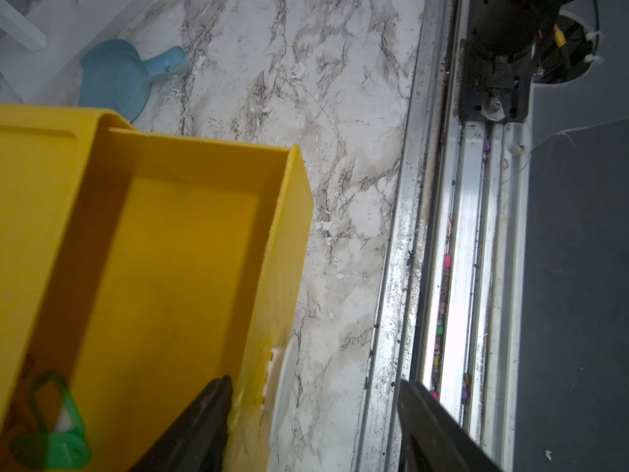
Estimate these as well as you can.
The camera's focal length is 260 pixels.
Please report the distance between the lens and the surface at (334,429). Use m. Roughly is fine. 0.27 meters
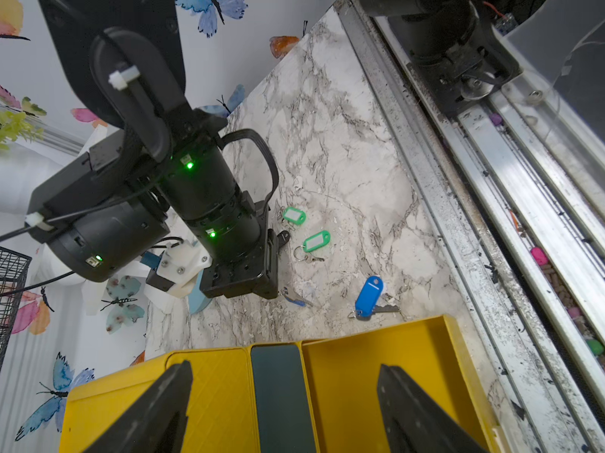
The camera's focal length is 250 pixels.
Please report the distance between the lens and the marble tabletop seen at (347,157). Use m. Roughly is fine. 0.39 meters
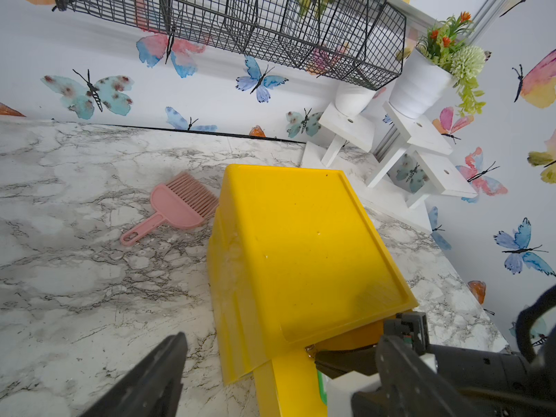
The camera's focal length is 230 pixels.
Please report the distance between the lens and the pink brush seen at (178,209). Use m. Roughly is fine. 0.47 meters
